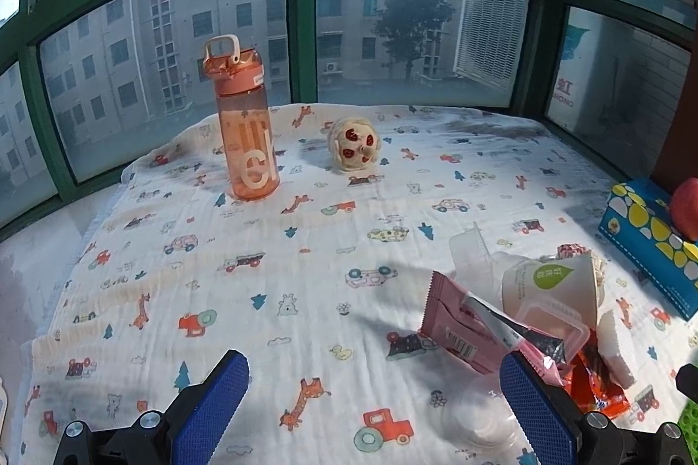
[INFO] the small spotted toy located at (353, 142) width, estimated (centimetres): 8.1
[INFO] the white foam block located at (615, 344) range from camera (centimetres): 20.2
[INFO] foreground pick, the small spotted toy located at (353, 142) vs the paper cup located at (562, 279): paper cup
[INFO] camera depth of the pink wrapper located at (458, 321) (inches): 9.0
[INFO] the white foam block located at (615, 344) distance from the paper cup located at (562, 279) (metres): 0.081
